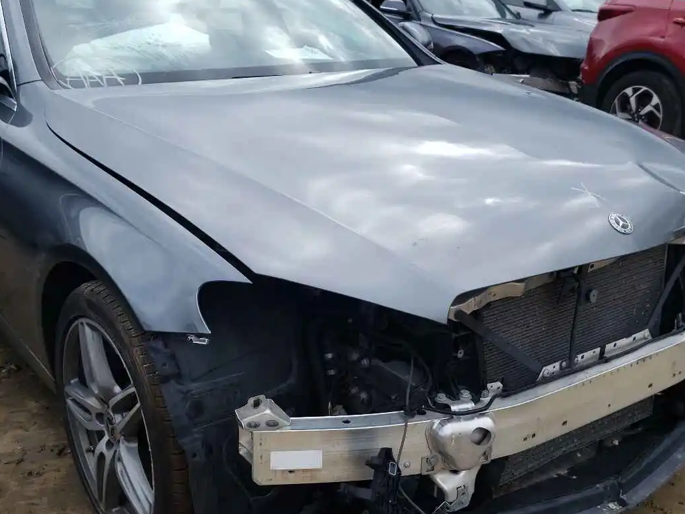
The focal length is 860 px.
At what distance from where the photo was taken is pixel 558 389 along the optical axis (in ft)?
6.80

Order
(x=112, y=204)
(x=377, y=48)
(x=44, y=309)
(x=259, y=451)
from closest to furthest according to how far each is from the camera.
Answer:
(x=259, y=451) < (x=112, y=204) < (x=44, y=309) < (x=377, y=48)

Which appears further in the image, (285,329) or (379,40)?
(379,40)

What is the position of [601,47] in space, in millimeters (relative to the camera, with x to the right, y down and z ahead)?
(2140, -1730, 7215)

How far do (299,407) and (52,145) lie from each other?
113 centimetres

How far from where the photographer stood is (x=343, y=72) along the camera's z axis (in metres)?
3.20

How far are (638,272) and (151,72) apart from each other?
1676 millimetres

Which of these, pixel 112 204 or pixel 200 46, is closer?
pixel 112 204

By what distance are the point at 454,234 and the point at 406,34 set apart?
6.46ft

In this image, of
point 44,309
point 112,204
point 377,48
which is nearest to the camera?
point 112,204

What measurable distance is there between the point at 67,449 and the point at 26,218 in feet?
3.09

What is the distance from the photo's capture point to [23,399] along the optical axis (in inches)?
134

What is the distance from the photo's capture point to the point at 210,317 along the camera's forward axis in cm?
200

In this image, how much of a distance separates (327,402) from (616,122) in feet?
4.83

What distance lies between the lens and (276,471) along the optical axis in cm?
189

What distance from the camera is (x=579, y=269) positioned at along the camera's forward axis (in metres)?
2.17

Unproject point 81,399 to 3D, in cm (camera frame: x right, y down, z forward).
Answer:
(-77, 42, 251)

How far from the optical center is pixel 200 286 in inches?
77.8

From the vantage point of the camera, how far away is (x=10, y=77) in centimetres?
284

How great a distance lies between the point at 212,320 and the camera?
2.00m

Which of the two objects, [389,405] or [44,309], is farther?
[44,309]

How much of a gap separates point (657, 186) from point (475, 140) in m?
0.52

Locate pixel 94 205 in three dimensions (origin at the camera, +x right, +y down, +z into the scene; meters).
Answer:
(-0.65, -0.14, 2.27)
